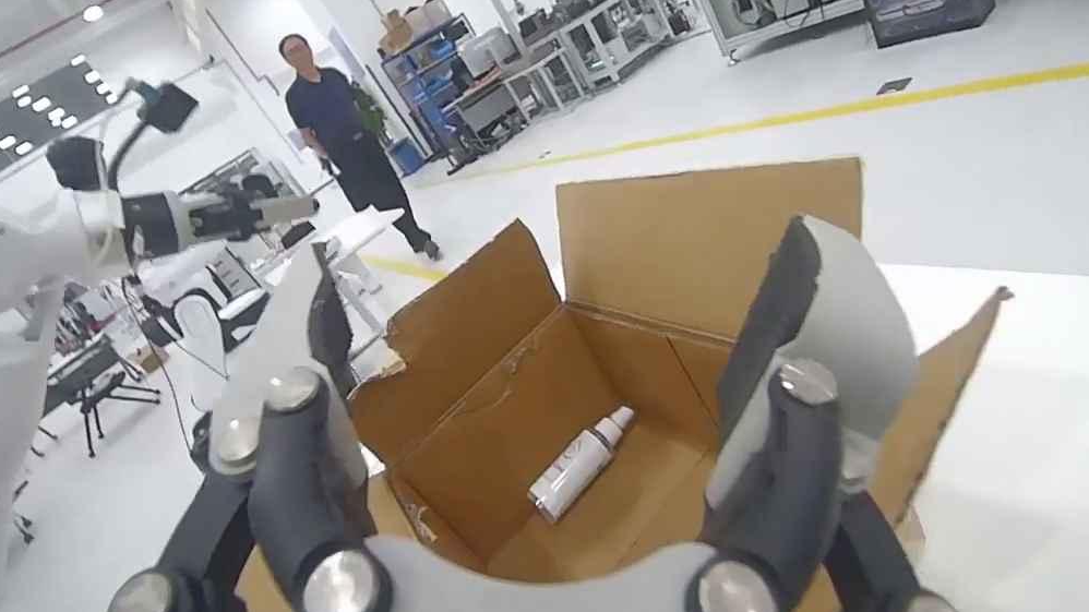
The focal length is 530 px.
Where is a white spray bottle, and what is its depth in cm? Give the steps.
Pixel: (582, 467)
Opposite edges: (539, 510), (630, 408)
Size in pixels = sqrt((630 - 539)**2 + (510 - 408)**2) = 137 px
Real size ~ 13.5 cm
Depth = focal length * real size / size in pixels = 530 * 13.5 / 137 = 52.2 cm
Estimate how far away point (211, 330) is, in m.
2.09
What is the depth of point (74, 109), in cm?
609.7
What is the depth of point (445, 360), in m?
0.48
